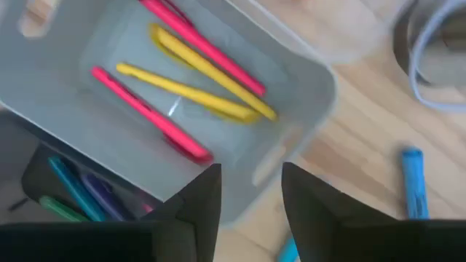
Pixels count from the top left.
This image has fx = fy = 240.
- gripper-frame offset to the smooth blue marker @ 88,204 (inches; positive means right and down and forward): -6.3, 3.9, 4.2
- gripper-frame offset to the yellow marker @ 162,37 (inches; positive means right and down and forward): -2.8, -2.4, 5.0
- Euclidean distance to the pink marker @ 199,155 from fingertips (inches): 5.1
